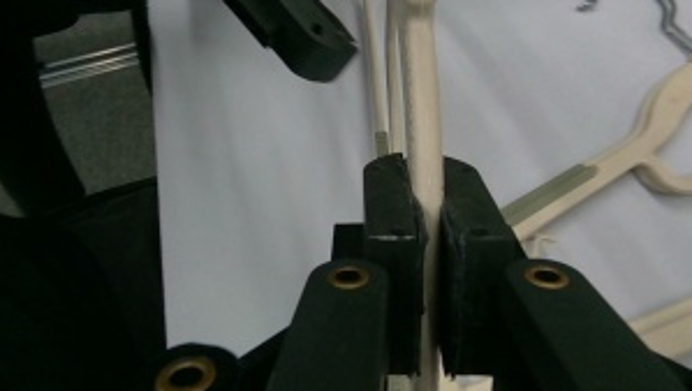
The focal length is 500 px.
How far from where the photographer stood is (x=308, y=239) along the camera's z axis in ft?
0.757

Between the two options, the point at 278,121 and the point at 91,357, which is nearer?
the point at 278,121

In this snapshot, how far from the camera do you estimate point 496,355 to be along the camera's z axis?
0.263 feet

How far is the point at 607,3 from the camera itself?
0.301 meters

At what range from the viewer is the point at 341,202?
0.240 m

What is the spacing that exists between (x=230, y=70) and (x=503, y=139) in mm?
164

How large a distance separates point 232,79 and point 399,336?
24.5 centimetres

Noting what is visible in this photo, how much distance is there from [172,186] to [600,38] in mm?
255

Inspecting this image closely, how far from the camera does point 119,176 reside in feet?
3.643

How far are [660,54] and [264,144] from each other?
0.749 feet

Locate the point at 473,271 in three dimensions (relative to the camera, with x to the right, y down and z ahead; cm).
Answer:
(2.0, 1.2, 7.8)

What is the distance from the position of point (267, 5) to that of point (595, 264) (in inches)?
6.63

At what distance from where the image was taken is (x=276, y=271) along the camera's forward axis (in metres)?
0.223

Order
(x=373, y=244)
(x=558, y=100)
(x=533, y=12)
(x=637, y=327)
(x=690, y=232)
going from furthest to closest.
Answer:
(x=533, y=12) > (x=558, y=100) > (x=690, y=232) > (x=637, y=327) > (x=373, y=244)

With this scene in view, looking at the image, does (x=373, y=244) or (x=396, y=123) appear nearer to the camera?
(x=373, y=244)

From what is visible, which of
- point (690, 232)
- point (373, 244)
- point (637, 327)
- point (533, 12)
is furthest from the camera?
point (533, 12)

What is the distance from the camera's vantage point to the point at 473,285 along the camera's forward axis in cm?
7.9

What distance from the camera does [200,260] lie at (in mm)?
231

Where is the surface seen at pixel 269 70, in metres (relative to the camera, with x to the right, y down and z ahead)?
(-0.045, -0.074, 0.297)

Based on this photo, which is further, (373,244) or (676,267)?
(676,267)

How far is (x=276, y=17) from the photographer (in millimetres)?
130

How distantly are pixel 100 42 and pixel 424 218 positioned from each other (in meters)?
1.515

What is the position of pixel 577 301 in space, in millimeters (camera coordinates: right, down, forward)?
(31, 14, 67)
